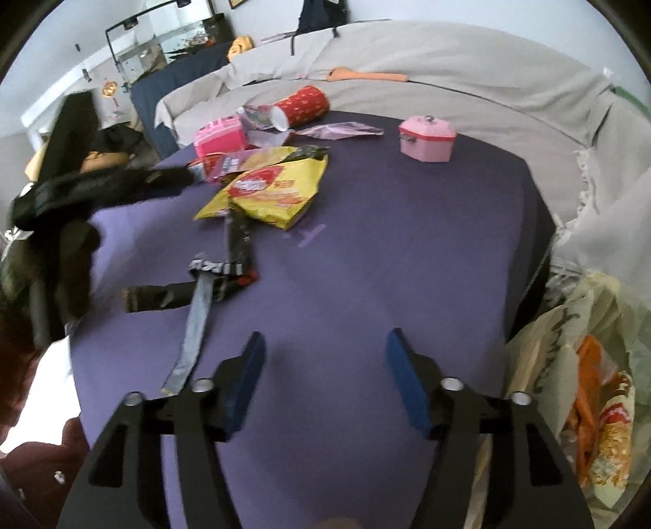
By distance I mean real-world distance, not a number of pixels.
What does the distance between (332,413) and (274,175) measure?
19.6 centimetres

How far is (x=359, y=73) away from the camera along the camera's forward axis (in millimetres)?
803

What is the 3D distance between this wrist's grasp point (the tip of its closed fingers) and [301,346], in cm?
1.5

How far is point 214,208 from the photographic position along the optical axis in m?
0.211

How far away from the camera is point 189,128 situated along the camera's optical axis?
1.097m

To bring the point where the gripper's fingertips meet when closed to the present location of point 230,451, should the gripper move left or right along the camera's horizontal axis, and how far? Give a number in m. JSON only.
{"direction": "left", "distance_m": 0.049}

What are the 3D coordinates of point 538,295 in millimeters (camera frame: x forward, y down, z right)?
(246, 30, 283)

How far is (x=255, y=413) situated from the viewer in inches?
4.30

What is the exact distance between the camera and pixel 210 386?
0.070 m

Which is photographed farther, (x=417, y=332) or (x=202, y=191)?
(x=202, y=191)

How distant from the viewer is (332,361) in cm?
12.3

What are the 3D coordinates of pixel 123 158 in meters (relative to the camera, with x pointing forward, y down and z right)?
(1.411, -0.949, -1.680)

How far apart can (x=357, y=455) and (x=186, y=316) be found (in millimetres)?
137

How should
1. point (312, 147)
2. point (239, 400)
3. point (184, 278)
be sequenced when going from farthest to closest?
point (312, 147) > point (184, 278) > point (239, 400)

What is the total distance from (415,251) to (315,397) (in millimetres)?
111

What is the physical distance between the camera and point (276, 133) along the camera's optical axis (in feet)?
1.182

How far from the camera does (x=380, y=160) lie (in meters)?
0.250

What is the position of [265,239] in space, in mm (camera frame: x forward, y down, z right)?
(190, -26, -47)

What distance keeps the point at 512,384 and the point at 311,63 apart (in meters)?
1.433

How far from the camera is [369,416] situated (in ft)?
0.335

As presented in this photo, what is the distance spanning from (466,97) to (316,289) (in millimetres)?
754

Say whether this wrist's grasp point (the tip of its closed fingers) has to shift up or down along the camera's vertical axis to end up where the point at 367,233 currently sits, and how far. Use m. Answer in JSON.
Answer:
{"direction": "up", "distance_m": 0.065}

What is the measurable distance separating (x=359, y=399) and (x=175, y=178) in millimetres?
197

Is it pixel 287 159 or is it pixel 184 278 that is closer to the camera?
pixel 184 278

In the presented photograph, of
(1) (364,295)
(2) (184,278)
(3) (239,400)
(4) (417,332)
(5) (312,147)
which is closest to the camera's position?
(3) (239,400)

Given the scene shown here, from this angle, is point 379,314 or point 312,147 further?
point 312,147

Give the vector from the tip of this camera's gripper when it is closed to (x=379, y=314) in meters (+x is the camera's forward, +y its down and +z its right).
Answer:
(0.007, -0.014, 0.028)
